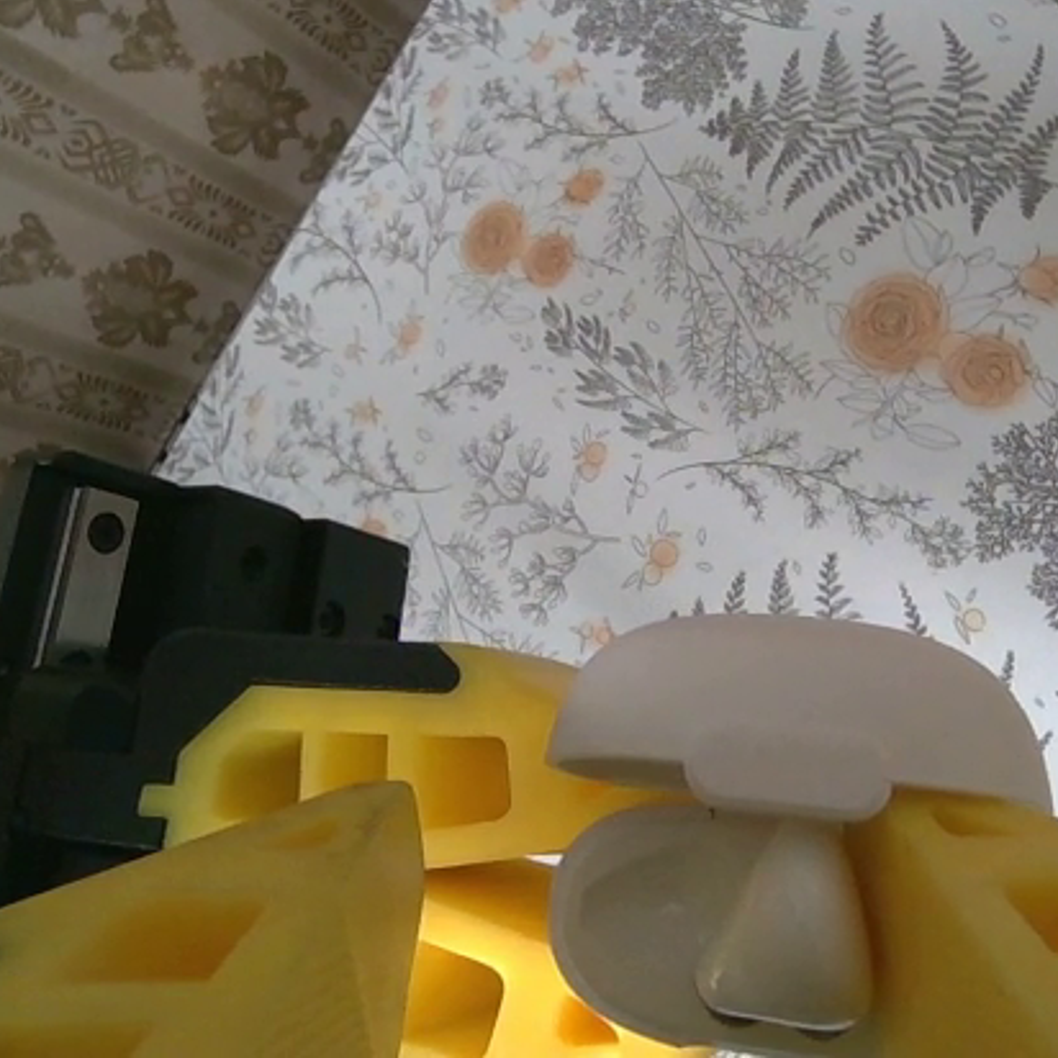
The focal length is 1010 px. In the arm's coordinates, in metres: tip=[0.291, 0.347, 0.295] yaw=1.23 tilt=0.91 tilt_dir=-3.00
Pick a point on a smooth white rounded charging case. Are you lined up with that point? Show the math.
Smooth white rounded charging case: at (781, 725)
Going straight down, the gripper lands at: (648, 822)
Gap right in the picture ≈ 0.018 m
Gap up in the picture ≈ 0.007 m
Picture right, in the arm's axes = (cos(yaw), sin(yaw)) = (cos(1.23), sin(1.23)) = (0.334, 0.942)
Picture up, in the arm's axes = (-sin(yaw), cos(yaw)) = (-0.942, 0.334)
Move = gap right · picture right + gap up · picture up = 0.018 · (0.334, 0.942) + 0.007 · (-0.942, 0.334) = (-0.001, 0.019) m
Target = tip + move = (0.291, 0.347) + (-0.001, 0.019) = (0.290, 0.366) m
Distance to move = √((-0.001)² + 0.019²) = 0.019 m
Lined up (within 0.02 m)? 0.019 < 0.02, so yes
